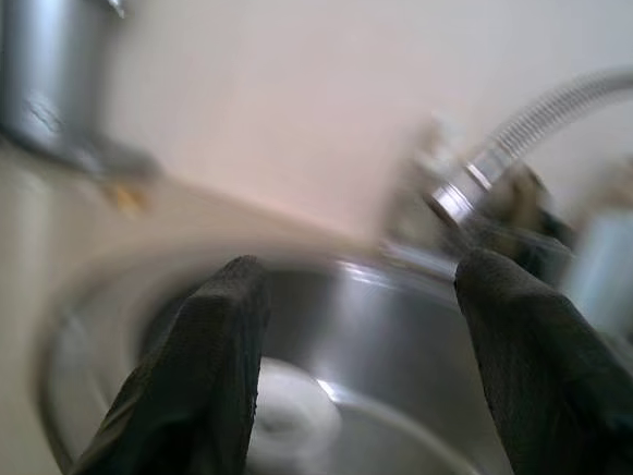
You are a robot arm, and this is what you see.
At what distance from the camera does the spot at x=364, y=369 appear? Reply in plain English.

Roughly 0.501 m from the viewpoint.

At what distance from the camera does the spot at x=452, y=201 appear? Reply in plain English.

It's 0.315 m away.

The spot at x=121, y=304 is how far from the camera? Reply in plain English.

0.313 m or so.

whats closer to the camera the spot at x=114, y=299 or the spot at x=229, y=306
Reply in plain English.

Should be the spot at x=229, y=306.

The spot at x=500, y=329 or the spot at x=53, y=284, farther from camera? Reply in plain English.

The farther one is the spot at x=53, y=284.

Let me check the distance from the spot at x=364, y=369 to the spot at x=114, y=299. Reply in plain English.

Close to 0.290 m.

